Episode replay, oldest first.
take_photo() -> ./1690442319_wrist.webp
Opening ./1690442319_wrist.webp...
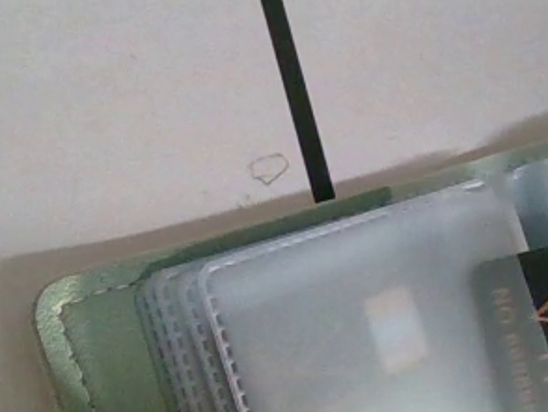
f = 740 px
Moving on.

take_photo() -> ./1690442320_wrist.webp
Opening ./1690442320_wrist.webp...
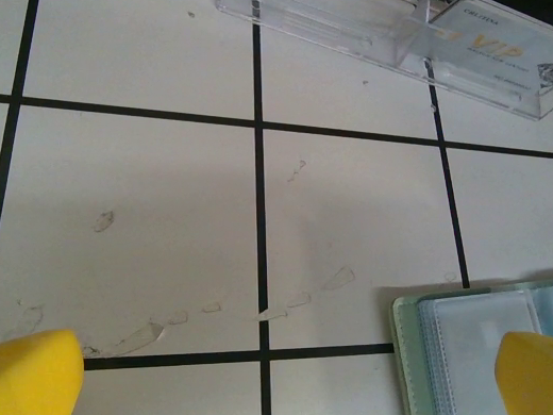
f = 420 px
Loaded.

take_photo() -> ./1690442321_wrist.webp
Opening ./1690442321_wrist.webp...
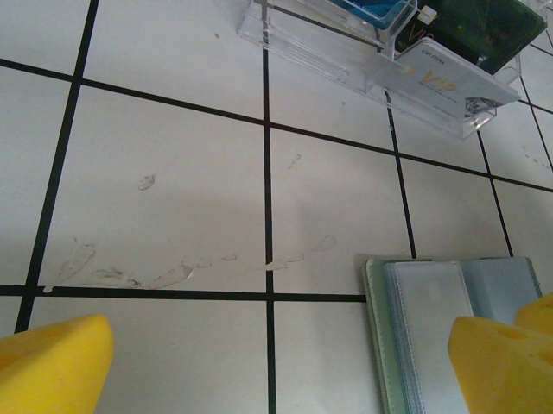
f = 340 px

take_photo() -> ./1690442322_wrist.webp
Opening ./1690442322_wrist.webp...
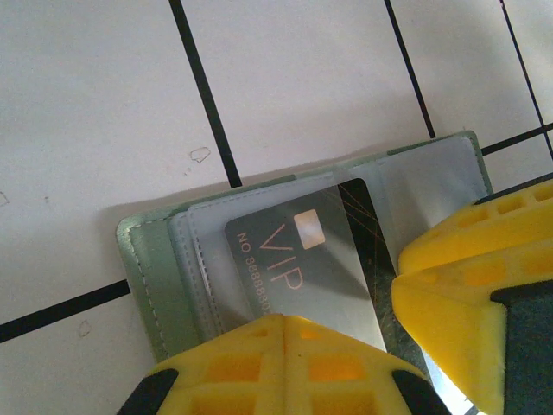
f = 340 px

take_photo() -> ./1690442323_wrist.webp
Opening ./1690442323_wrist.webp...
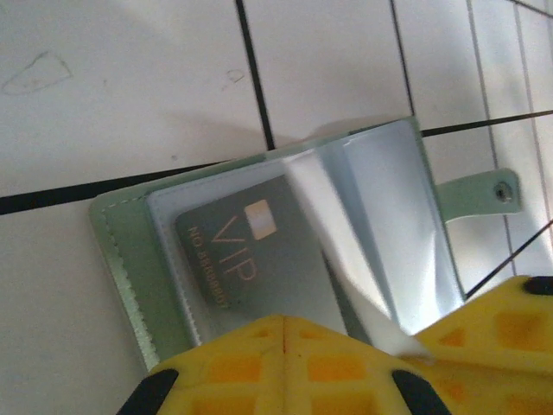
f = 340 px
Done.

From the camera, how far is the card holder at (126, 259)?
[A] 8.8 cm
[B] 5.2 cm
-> A
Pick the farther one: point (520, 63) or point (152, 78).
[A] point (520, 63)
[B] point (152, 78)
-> A
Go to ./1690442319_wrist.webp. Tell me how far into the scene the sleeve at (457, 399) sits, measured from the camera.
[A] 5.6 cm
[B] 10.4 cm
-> B
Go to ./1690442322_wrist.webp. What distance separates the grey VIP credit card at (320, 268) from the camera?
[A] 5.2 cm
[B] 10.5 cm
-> B
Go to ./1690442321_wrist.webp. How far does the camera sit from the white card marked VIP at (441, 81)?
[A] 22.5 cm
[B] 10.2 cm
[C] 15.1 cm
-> A
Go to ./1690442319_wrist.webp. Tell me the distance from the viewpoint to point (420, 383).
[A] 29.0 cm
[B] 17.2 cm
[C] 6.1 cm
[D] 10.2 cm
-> D
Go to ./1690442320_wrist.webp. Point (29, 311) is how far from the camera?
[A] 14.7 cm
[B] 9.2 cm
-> A
